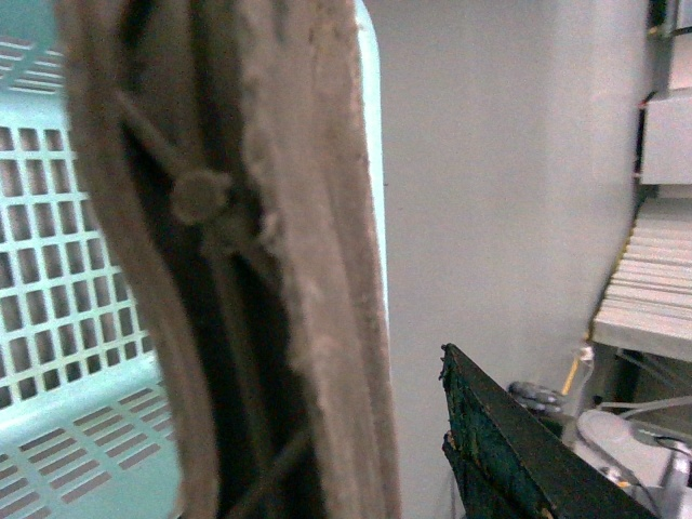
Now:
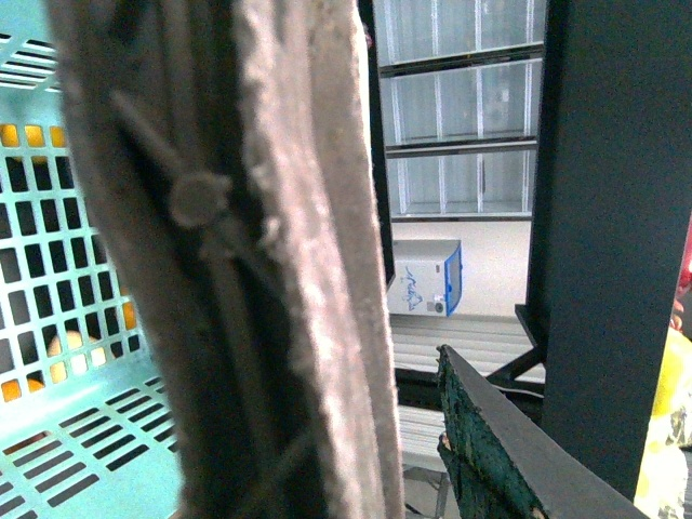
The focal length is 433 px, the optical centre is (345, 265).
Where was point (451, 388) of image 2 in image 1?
on the gripper
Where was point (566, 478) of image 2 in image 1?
on the gripper
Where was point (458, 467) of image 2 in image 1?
on the gripper
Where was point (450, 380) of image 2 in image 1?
on the gripper
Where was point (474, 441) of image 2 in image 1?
on the gripper
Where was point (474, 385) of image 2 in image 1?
on the gripper
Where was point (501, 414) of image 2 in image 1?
on the gripper
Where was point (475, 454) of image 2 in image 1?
on the gripper
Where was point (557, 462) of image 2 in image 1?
on the gripper
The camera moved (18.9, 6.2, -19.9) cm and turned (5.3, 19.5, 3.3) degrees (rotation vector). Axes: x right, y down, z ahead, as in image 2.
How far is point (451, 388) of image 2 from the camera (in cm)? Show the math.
Same point in image 1: it moves with the camera, so can't triangulate
Depth ≈ 8.9 cm
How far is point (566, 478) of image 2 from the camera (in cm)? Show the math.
Same point in image 1: it moves with the camera, so can't triangulate
Depth ≈ 6.3 cm
